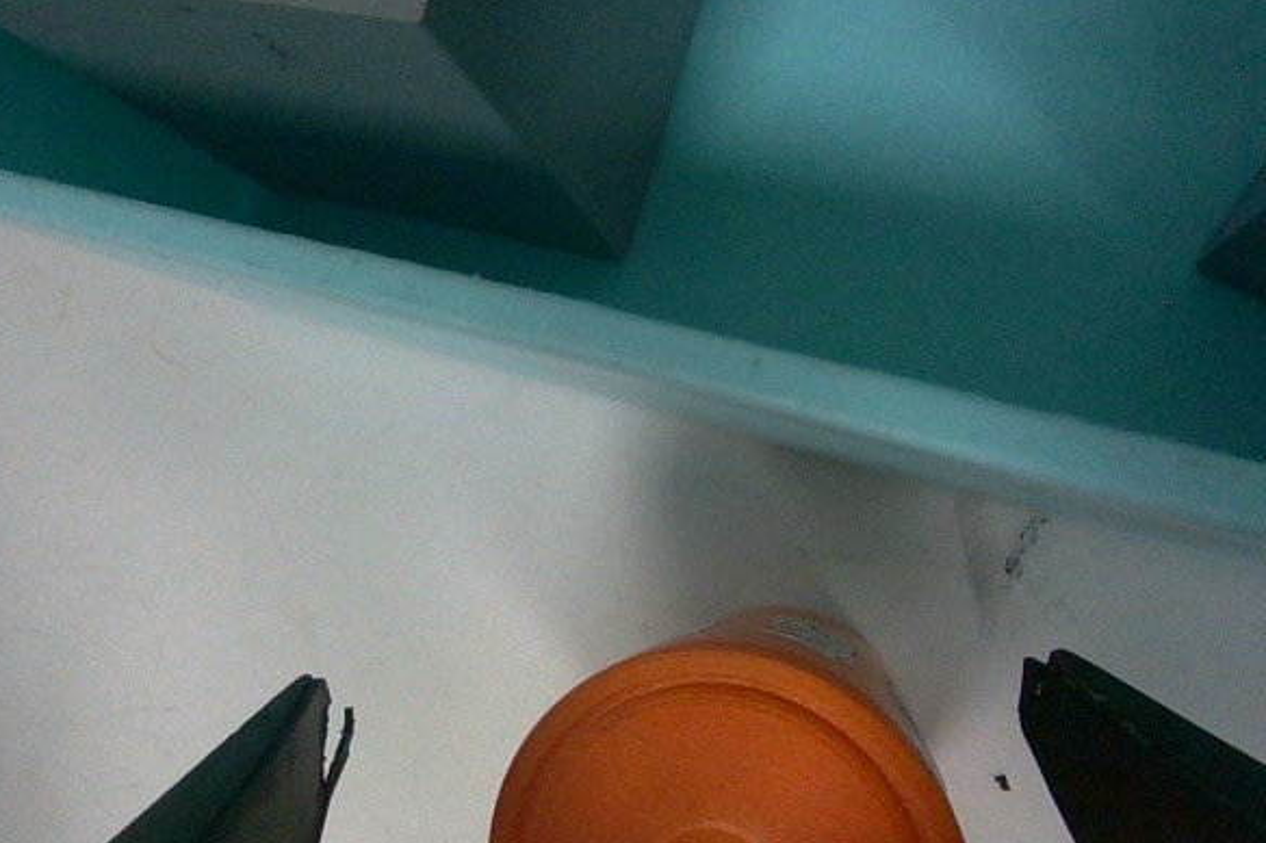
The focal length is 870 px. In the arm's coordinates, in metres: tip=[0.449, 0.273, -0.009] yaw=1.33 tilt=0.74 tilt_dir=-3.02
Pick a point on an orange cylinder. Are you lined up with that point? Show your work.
Orange cylinder: at (725, 820)
Spot straight below the gripper: (641, 683)
Offset right in the image ≈ 0.012 m
Offset up in the image ≈ -0.010 m
Image right, in the arm's axes = (cos(yaw), sin(yaw)) = (cos(1.33), sin(1.33)) = (0.238, 0.971)
Image up, in the arm's axes = (-sin(yaw), cos(yaw)) = (-0.971, 0.238)
Move = offset right × image right + offset up × image up = 0.012 × (0.238, 0.971) + (-0.010) × (-0.971, 0.238) = (0.013, 0.009) m
Target = tip + move = (0.449, 0.273) + (0.013, 0.009) = (0.462, 0.282) m
Length of the move = √(0.013² + 0.009²) = 0.016 m
Lined up (within 0.02 m)? 0.016 < 0.02, so yes
